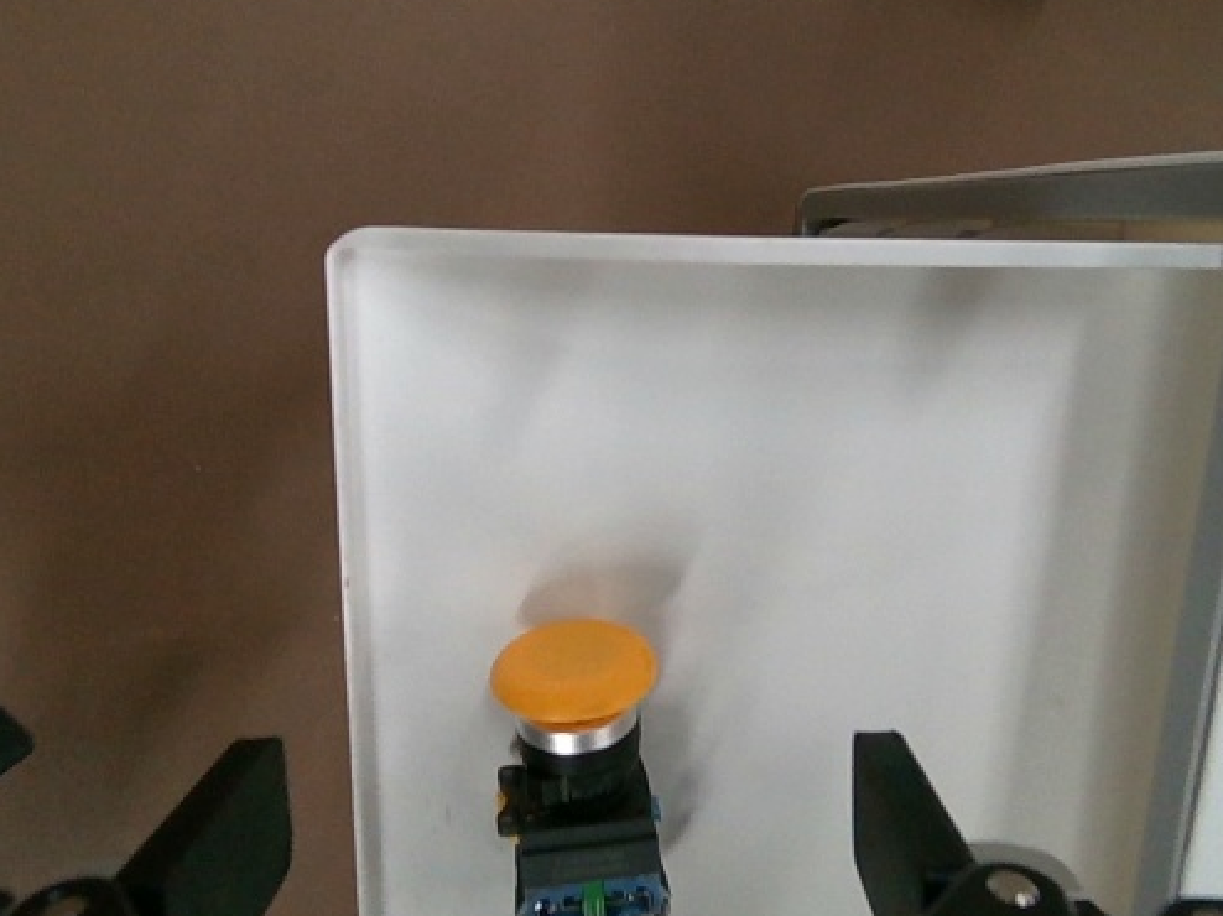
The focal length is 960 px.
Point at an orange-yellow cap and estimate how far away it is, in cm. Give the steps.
Pixel: (570, 672)
Endpoints: (491, 683), (658, 664)
Size in the image = √((658 − 491)² + (683 − 664)²) = 168 px
Physical size ≈ 3.9 cm
Distance from the camera = focal length × physical size / size in the image = 960 × 3.9 / 168 = 22.3 cm
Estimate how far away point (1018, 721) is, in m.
0.256
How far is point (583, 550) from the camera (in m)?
0.238
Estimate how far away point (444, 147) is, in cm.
41.6
